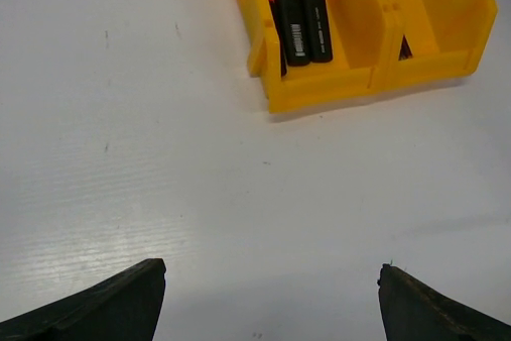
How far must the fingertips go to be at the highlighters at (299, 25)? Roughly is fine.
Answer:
328 mm.
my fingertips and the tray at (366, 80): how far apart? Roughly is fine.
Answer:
About 296 mm from the tray at (366, 80).
